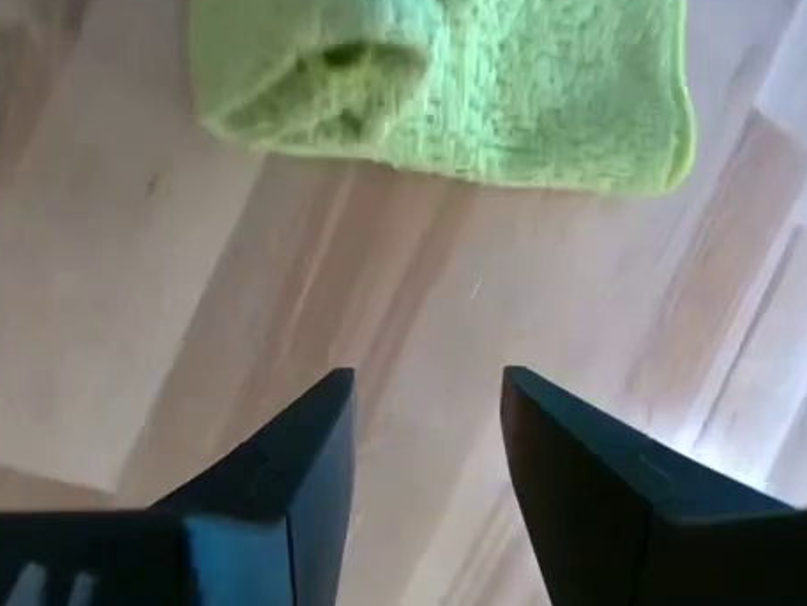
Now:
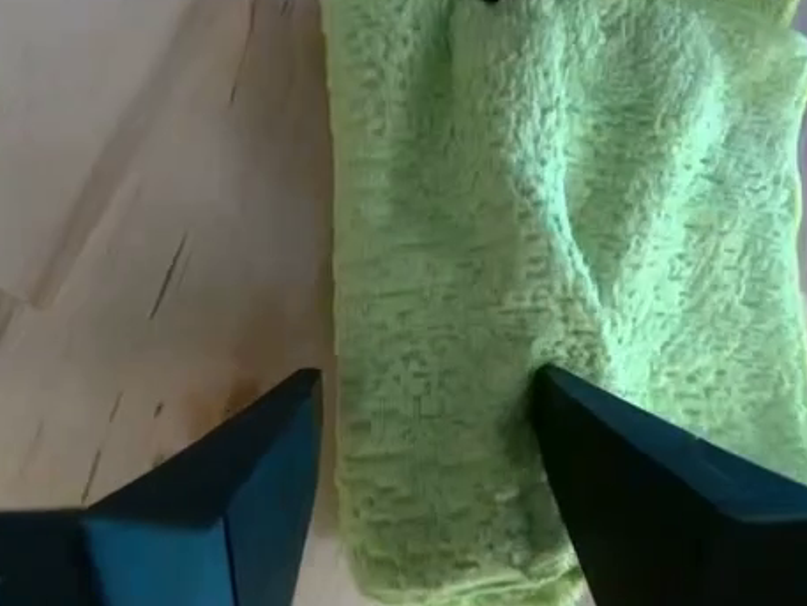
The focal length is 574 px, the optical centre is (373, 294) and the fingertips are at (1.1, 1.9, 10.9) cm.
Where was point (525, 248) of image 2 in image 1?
out of view
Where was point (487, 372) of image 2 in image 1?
out of view
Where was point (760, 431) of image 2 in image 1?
[625, 69]
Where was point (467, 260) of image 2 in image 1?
out of view
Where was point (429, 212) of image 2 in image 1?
out of view
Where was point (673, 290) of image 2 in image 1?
out of view
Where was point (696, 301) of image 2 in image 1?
out of view
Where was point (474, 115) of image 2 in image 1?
out of view
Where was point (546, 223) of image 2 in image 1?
out of view
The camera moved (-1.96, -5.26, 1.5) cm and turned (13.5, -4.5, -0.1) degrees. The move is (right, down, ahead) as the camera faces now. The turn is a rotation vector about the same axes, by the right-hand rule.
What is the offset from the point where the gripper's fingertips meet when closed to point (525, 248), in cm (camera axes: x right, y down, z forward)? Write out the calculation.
In image 1: out of view, so can't triangulate
Depth: about 11.0 cm
Right of the camera = (x - centre x) * depth / focal length = (525 - 373) * 11.0 / 574 = 2.9 cm
Down from the camera = (y - centre y) * depth / focal length = (248 - 294) * 11.0 / 574 = -0.9 cm
From the fingertips = (right, down, depth) - fingertips = (2.9, -0.9, 11.0) - (1.1, 1.9, 10.9) = (1.8, -2.8, 0.1) cm
Is that point where the fingertips would close? no
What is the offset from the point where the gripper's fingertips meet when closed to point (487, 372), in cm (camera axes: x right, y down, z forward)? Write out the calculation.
In image 1: out of view, so can't triangulate
Depth: about 10.7 cm
Right of the camera = (x - centre x) * depth / focal length = (487 - 373) * 10.7 / 574 = 2.1 cm
Down from the camera = (y - centre y) * depth / focal length = (372 - 294) * 10.7 / 574 = 1.5 cm
From the fingertips = (right, down, depth) - fingertips = (2.1, 1.5, 10.7) - (1.1, 1.9, 10.9) = (1.0, -0.4, -0.2) cm
Is that point where the fingertips would close? yes
